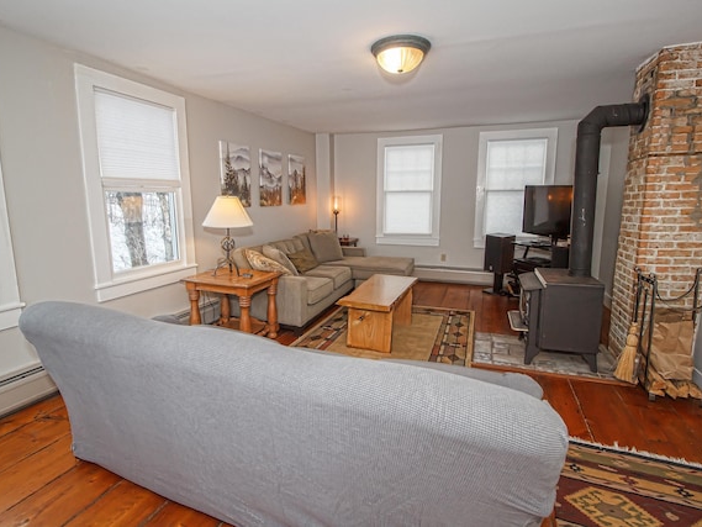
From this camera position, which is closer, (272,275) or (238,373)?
(238,373)

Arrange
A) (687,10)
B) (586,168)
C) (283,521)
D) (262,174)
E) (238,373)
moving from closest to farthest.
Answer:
1. (238,373)
2. (283,521)
3. (687,10)
4. (586,168)
5. (262,174)

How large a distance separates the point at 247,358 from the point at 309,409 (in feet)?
0.85

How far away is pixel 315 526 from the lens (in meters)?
1.32

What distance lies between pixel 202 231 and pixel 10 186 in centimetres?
171

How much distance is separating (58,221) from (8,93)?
2.65 feet

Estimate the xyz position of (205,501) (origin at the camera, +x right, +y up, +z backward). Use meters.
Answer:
(-0.60, -0.99, -1.58)

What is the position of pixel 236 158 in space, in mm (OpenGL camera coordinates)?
(-1305, 1190, -4324)

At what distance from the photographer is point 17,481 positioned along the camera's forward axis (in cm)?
184

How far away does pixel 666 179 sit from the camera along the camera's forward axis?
9.14 feet

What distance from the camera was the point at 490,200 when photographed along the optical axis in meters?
5.76

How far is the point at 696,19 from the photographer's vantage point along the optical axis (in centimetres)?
225

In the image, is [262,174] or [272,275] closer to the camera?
[272,275]

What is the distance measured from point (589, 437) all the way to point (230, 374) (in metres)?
2.18

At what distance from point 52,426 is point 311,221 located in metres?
4.53

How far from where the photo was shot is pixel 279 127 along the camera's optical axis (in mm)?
5207

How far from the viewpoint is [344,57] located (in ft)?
9.08

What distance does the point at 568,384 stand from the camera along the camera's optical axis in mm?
2927

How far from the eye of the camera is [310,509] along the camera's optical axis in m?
1.30

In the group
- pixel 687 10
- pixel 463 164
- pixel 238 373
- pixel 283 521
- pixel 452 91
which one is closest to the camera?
pixel 238 373

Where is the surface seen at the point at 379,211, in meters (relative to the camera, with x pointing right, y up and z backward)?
(0.46, 0.86, -6.37)

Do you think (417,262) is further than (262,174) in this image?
Yes

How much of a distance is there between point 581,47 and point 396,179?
12.0 ft
